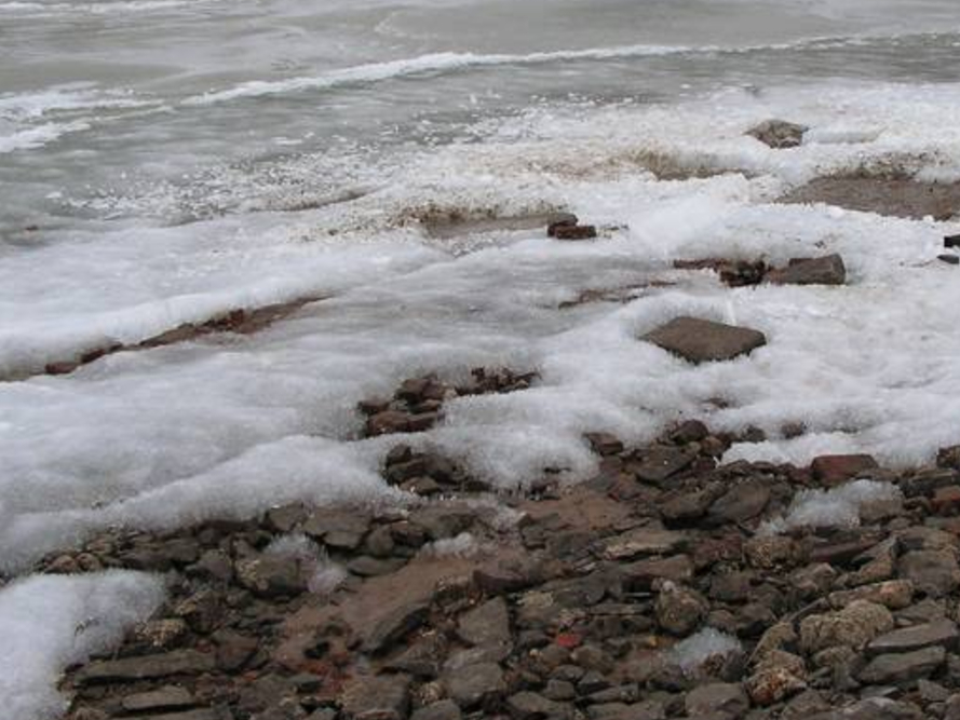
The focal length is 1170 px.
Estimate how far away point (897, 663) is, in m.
3.557
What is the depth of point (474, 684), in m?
3.775
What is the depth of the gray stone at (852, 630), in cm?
385.2
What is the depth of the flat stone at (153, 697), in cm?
382.6
